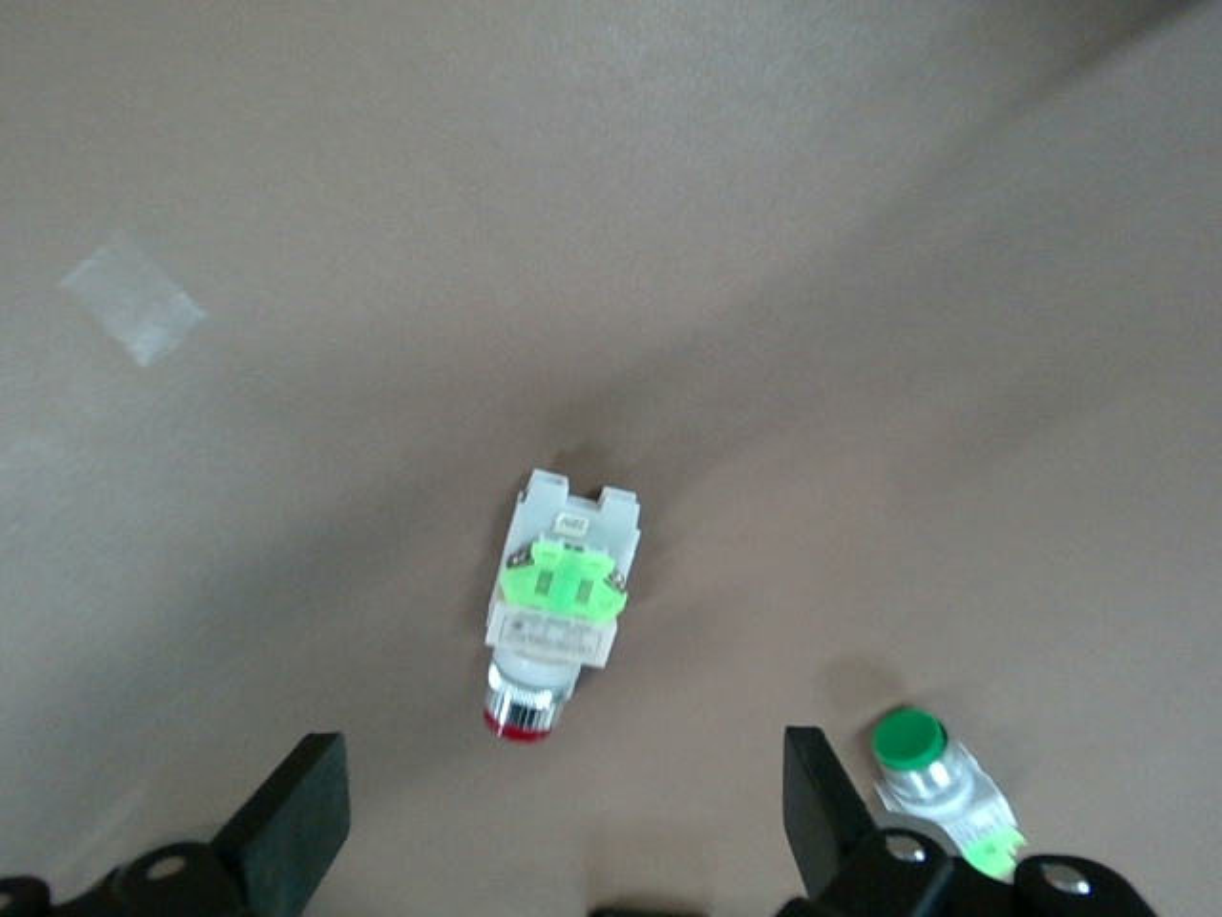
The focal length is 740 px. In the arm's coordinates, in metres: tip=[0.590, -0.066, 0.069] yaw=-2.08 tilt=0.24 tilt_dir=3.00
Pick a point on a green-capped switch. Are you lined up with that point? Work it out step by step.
Green-capped switch: at (936, 765)
Where the gripper would land: (564, 626)
Offset right in the picture ≈ 0.122 m
Offset up in the picture ≈ -0.063 m
Picture right, in the arm's axes = (cos(yaw), sin(yaw)) = (cos(-2.08), sin(-2.08)) = (-0.487, -0.873)
Picture up, in the arm's axes = (-sin(yaw), cos(yaw)) = (0.873, -0.487)
Move = offset right · picture right + offset up · picture up = 0.122 · (-0.487, -0.873) + (-0.063) · (0.873, -0.487) = (-0.114, -0.076) m
New position = tip + move = (0.590, -0.066) + (-0.114, -0.076) = (0.476, -0.142) m
Distance to move = √((-0.114)² + (-0.076)²) = 0.137 m
Lined up (within 0.02 m)? 0.137 ≥ 0.02, so no
